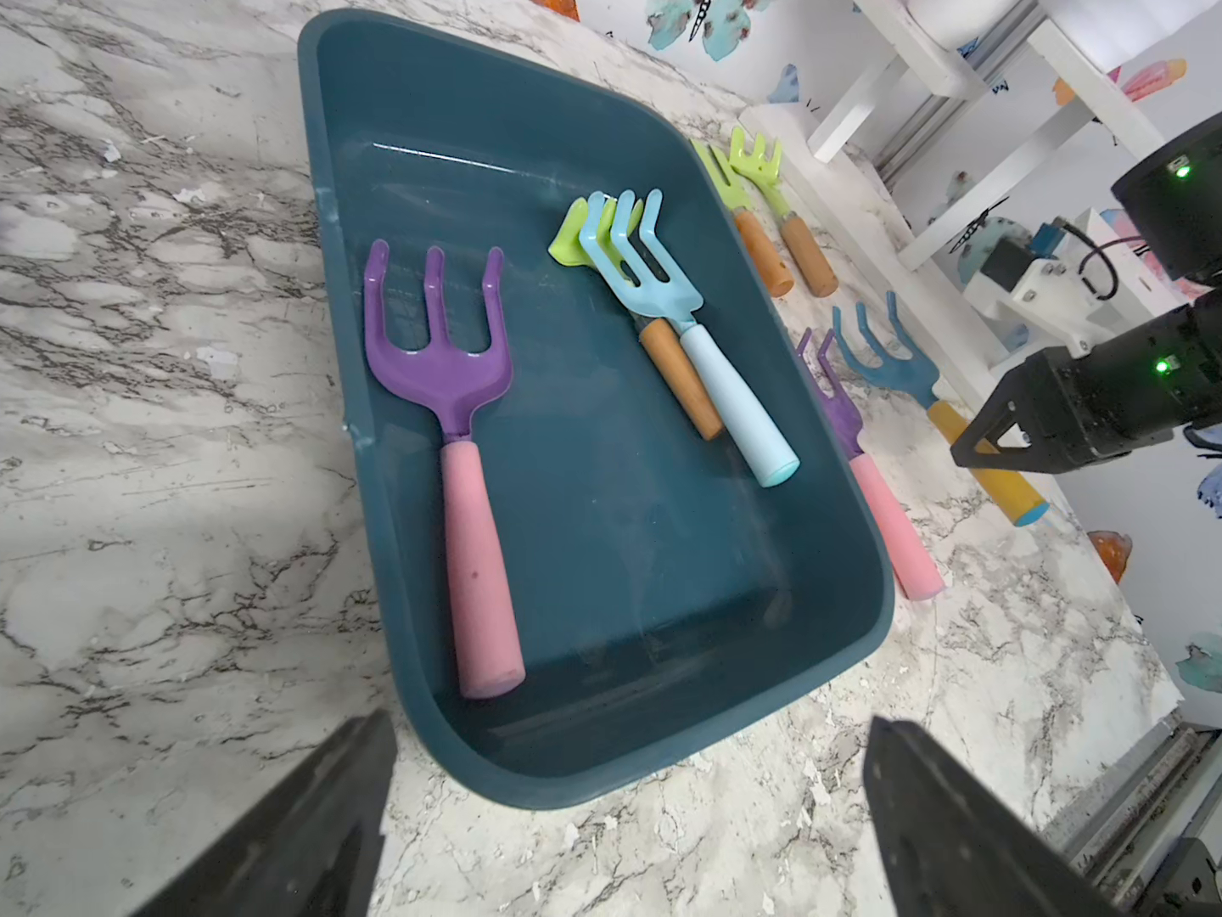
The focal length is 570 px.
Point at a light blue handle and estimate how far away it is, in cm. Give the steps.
Pixel: (751, 426)
Endpoints: (693, 324), (783, 480)
Span in the image = sqrt((783 - 693)^2 + (480 - 324)^2) = 180 px
Real span ≈ 10.5 cm
Distance from the camera = focal length * real span / span in the image = 570 * 10.5 / 180 = 33.2 cm
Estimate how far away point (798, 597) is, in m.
0.323
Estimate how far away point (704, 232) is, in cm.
39.1
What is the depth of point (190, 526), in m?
0.212
